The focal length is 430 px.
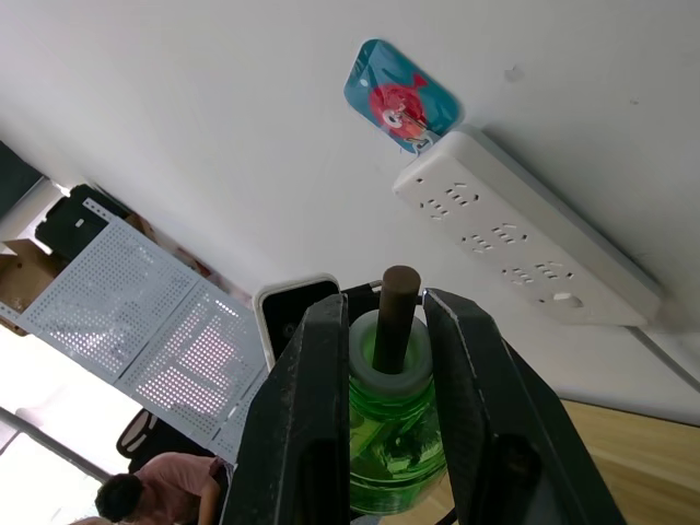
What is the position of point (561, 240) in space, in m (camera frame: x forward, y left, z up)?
(0.260, -0.128, 0.012)

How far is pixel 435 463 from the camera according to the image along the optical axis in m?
0.10

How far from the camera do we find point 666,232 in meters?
0.25

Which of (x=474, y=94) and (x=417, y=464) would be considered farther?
(x=474, y=94)

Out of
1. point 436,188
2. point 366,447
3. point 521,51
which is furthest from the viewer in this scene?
point 436,188

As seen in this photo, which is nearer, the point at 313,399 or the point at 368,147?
the point at 313,399

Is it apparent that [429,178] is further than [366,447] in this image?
Yes

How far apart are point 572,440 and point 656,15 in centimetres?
17.8

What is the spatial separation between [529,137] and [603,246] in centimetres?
8.4

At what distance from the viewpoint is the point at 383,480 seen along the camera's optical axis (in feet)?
0.32

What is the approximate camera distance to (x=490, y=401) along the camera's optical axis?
0.07 meters

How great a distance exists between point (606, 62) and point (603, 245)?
11.9cm

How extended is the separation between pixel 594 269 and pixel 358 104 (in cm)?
18.8

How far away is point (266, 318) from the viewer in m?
0.21

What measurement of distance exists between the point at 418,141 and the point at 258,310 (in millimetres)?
162

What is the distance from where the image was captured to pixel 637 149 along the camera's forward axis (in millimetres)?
216

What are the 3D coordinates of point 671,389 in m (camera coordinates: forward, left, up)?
(0.377, -0.285, -0.116)

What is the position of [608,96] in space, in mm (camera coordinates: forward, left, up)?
(201, -122, 77)

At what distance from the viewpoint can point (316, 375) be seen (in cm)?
6.8

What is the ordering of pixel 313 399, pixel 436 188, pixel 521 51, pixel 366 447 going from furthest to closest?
pixel 436 188 > pixel 521 51 > pixel 366 447 > pixel 313 399

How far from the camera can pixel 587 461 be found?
0.201 feet

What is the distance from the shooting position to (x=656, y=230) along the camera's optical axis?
251 millimetres
